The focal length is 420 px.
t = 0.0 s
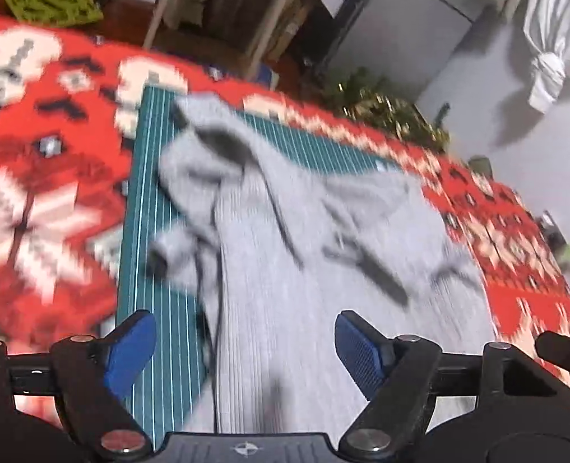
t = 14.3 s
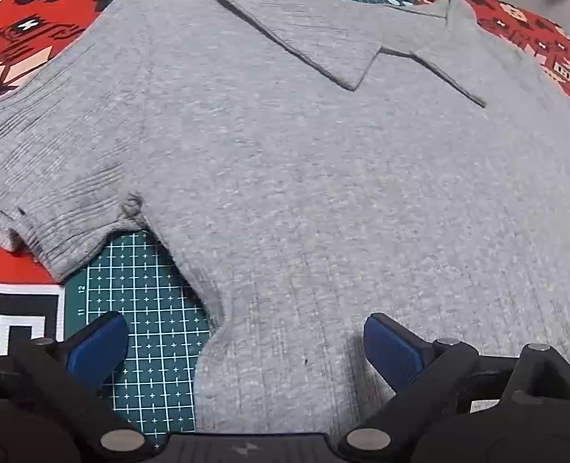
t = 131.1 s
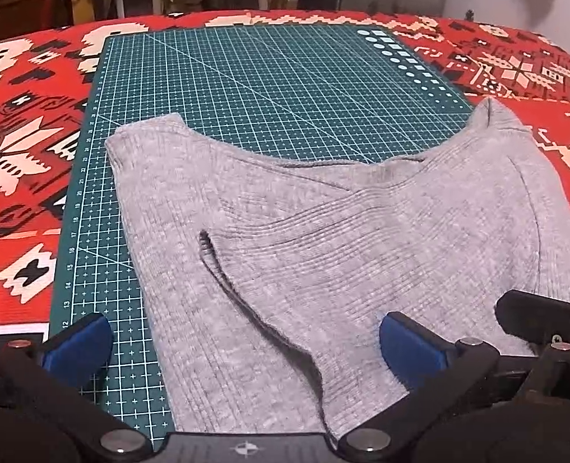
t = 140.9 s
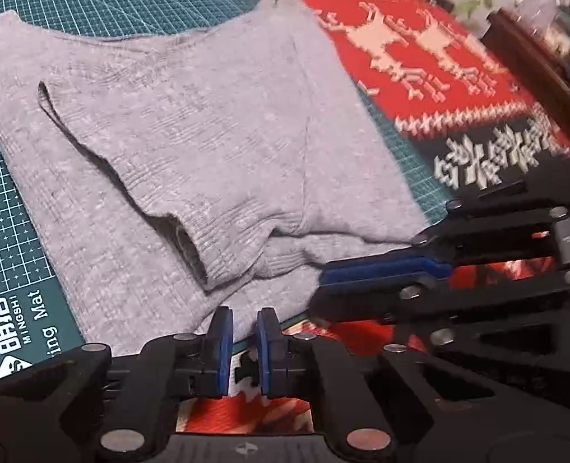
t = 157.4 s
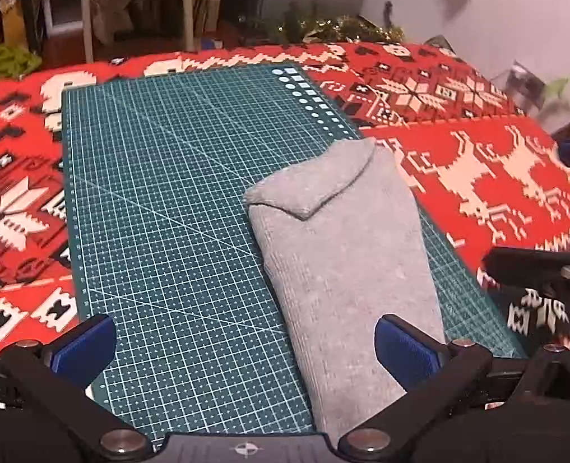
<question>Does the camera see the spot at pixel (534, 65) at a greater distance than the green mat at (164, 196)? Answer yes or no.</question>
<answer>yes</answer>
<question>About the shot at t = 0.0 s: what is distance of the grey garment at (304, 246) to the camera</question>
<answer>31.0 centimetres</answer>
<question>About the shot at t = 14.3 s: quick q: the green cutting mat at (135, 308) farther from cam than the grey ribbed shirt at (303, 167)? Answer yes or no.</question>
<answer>no</answer>
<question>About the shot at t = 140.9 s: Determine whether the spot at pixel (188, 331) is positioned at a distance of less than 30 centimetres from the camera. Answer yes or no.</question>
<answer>yes</answer>
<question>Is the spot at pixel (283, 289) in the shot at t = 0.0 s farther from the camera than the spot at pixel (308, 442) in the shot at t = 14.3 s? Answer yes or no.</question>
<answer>yes</answer>
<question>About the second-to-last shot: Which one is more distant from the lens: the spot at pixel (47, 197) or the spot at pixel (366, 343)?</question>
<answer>the spot at pixel (366, 343)</answer>
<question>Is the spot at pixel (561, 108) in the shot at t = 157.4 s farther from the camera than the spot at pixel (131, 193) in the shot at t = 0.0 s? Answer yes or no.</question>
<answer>yes</answer>
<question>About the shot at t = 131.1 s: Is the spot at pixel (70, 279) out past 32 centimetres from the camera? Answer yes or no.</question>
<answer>no</answer>
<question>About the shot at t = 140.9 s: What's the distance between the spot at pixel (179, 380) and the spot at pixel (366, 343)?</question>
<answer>12.1 centimetres</answer>
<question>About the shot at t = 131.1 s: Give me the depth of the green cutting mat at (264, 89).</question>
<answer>29.6 centimetres</answer>
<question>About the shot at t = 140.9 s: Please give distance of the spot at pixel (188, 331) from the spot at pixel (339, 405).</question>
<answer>9.8 centimetres</answer>
